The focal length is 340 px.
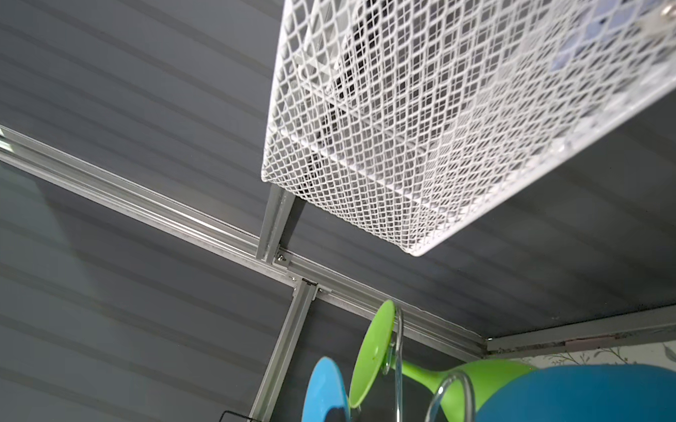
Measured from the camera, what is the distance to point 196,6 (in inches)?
11.04

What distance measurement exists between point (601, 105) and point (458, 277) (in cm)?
43.4

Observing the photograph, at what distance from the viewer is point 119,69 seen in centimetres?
37.6

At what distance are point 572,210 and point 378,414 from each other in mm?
465

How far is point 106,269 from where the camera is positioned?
564 mm

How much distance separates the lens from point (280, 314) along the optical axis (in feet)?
2.006

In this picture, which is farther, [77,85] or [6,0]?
[77,85]

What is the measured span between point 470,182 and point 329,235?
386 mm

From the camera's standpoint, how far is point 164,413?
50.3 cm

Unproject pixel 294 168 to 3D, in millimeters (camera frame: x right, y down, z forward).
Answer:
(-22, -20, 177)

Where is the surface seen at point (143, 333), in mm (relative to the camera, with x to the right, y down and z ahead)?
(-310, 186, 539)

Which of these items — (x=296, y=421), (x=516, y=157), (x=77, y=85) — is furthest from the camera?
(x=296, y=421)

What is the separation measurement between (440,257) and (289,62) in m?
0.400

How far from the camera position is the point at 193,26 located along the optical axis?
29.7cm

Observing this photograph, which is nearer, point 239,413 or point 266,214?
point 266,214

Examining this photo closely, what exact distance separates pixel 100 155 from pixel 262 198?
281 mm

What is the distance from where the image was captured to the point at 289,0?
0.102 meters

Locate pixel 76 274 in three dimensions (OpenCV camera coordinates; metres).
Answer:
(-0.416, 0.098, 0.550)

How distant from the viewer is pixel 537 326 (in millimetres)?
555

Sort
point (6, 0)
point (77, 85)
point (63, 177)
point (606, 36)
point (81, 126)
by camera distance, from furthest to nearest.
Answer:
point (63, 177)
point (81, 126)
point (77, 85)
point (6, 0)
point (606, 36)

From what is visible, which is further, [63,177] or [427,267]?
[63,177]

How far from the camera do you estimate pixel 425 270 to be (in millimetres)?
521

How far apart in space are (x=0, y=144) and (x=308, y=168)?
2.213 feet
